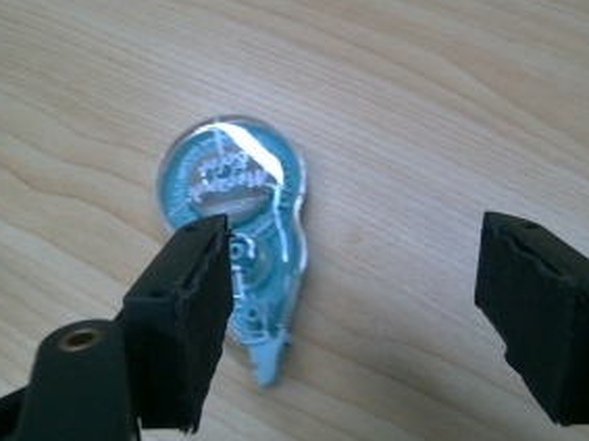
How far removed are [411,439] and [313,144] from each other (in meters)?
0.103

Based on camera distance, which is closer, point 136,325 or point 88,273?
point 136,325

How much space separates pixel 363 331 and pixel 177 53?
0.141 m

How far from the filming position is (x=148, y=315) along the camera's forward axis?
0.068 metres

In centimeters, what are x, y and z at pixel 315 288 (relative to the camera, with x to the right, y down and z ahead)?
(0.7, 2.2, 14.7)

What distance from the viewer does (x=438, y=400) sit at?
129 millimetres

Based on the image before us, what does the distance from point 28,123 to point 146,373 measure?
16.1 cm

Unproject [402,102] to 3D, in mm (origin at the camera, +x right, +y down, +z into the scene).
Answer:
(42, -45, 171)

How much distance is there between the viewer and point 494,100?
0.167 metres

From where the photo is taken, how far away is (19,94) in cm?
19.7

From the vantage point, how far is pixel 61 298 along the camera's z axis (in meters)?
0.156

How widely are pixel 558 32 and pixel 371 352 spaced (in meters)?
0.149

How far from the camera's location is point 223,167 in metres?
0.151

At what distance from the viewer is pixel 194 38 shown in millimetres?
199

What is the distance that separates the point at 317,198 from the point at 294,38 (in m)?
0.078

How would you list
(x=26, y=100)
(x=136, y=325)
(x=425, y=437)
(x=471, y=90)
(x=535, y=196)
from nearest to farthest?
(x=136, y=325)
(x=425, y=437)
(x=535, y=196)
(x=471, y=90)
(x=26, y=100)

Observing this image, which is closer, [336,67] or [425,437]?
[425,437]

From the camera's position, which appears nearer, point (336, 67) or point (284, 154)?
point (284, 154)

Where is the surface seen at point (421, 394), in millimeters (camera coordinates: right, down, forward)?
(37, 50, 130)

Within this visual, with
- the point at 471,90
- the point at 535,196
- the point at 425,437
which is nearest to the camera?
the point at 425,437

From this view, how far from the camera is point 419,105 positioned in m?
0.170

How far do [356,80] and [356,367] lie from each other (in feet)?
0.359

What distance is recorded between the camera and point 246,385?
0.450 ft
